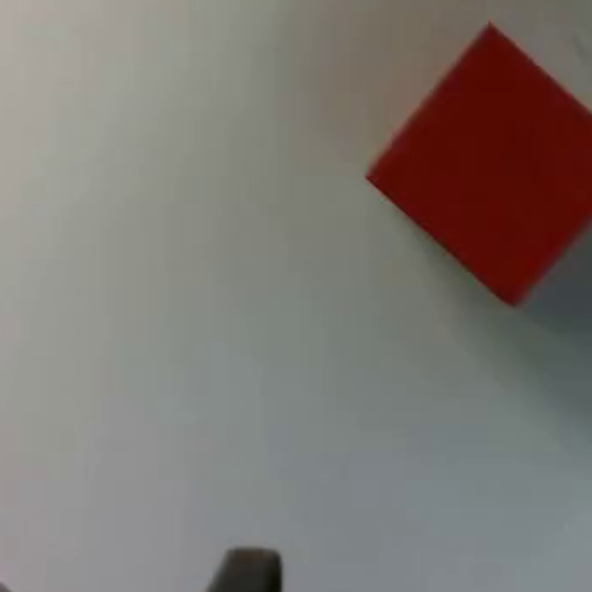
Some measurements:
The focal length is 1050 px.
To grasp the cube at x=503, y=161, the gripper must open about 0.051 m.
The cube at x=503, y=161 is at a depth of 0.259 m.
